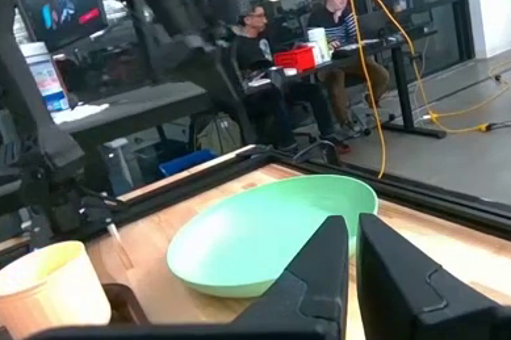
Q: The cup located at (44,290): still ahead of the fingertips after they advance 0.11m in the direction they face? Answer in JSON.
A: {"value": true}
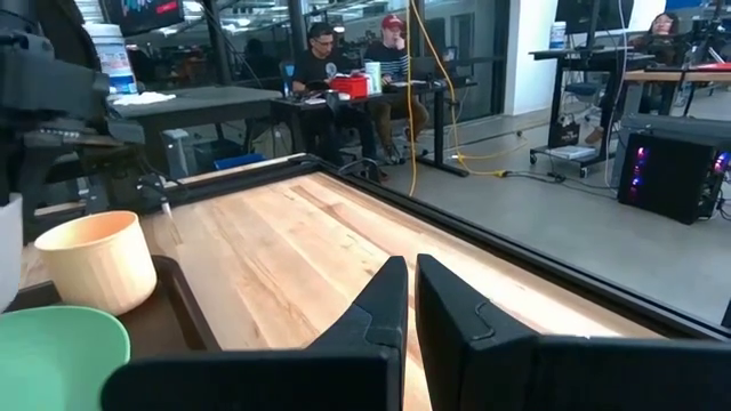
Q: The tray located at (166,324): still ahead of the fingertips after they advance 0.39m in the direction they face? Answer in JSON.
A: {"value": false}
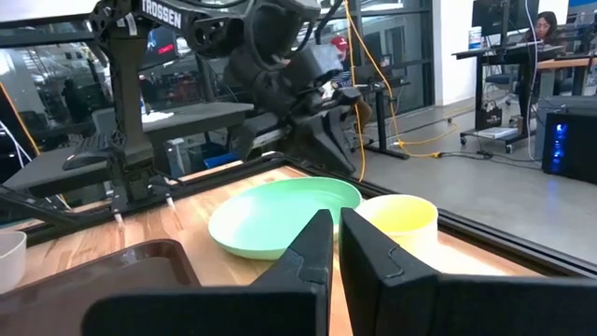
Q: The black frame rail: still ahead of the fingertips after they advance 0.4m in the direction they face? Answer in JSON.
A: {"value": false}
